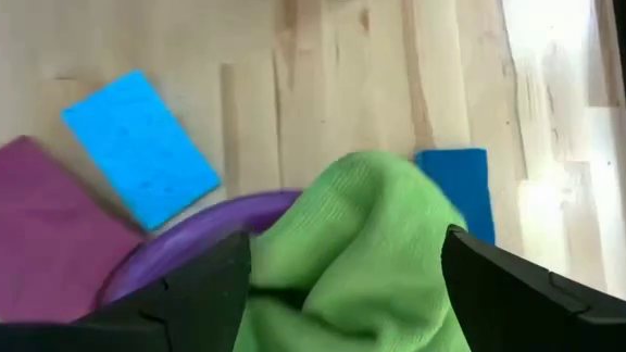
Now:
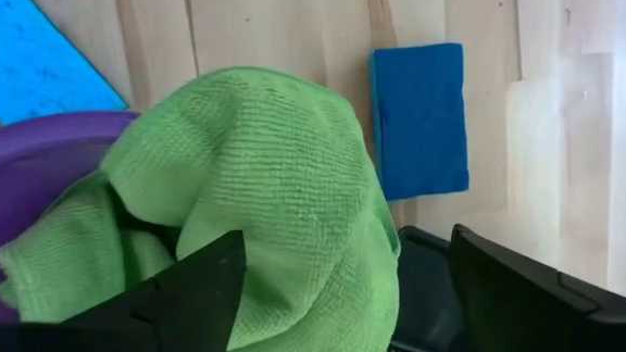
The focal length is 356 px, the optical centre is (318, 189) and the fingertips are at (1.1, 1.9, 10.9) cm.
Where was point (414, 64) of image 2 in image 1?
[452, 162]
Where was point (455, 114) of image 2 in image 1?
[484, 203]
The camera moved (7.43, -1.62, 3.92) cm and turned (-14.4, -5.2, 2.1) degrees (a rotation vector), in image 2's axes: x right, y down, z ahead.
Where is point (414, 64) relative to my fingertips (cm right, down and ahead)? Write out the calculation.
In image 1: (452, 162)
Lens distortion: small
With the camera's turn undone = (452, 162) rotated by (14.4, 5.2, -2.1) degrees = (496, 59)
Disparity in x = 496 - 414 = 82 px
Pixels from centre = 496 - 318 = 178 px
Depth = (focal length · move right - pixels from centre · move ahead) / disparity = (356 · 7.43 - 178 · 3.92) / 82 = (2645.08 - 697.76) / 82 = 1947.32 / 82 = 23.7 cm
Right of the camera = (x - centre x) · depth / focal length = (414 - 318) · 23.7 / 356 = 6.4 cm
Down from the camera = (y - centre y) · depth / focal length = (64 - 189) · 23.7 / 356 = -8.3 cm
Offset = (right, down, depth) - fingertips = (6.4, -8.3, 23.7) - (1.1, 1.9, 10.9) = (5.3, -10.2, 12.8) cm
If I closed now, would that point be between the fingertips? no
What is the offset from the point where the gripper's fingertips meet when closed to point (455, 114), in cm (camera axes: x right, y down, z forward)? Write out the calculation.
In image 1: (484, 203)
Lens distortion: small
With the camera's turn undone = (484, 203) rotated by (14.4, 5.2, -2.1) degrees = (529, 103)
Disparity in x = 529 - 455 = 74 px
Pixels from centre = 529 - 318 = 211 px
Depth = (focal length · move right - pixels from centre · move ahead) / disparity = (356 · 7.43 - 211 · 3.92) / 74 = (2645.08 - 827.12) / 74 = 1817.96 / 74 = 24.6 cm
Right of the camera = (x - centre x) · depth / focal length = (455 - 318) · 24.6 / 356 = 9.5 cm
Down from the camera = (y - centre y) · depth / focal length = (114 - 189) · 24.6 / 356 = -5.2 cm
Offset = (right, down, depth) - fingertips = (9.5, -5.2, 24.6) - (1.1, 1.9, 10.9) = (8.4, -7.1, 13.7) cm
If I closed now, would that point be between the fingertips? no
